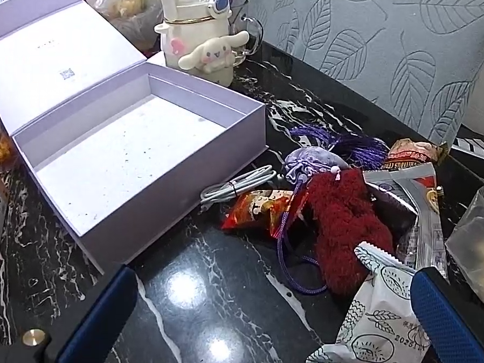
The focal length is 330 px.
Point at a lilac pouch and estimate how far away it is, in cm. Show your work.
Position in the image: (312, 162)
Edge pixels: (282, 172), (336, 154)
Apparent size = √((336 - 282)² + (172 - 154)²) = 57 px
True size ≈ 5.4 cm
Depth = focal length · true size / apparent size = 330 · 5.4 / 57 = 31.3 cm
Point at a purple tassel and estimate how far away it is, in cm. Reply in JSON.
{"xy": [358, 146], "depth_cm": 36.5}
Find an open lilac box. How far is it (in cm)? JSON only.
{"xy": [143, 151], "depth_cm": 36.8}
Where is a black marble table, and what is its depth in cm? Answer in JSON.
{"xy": [191, 345], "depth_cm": 21.1}
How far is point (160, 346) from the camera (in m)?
0.209
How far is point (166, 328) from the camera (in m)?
0.220
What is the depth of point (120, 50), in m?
0.427
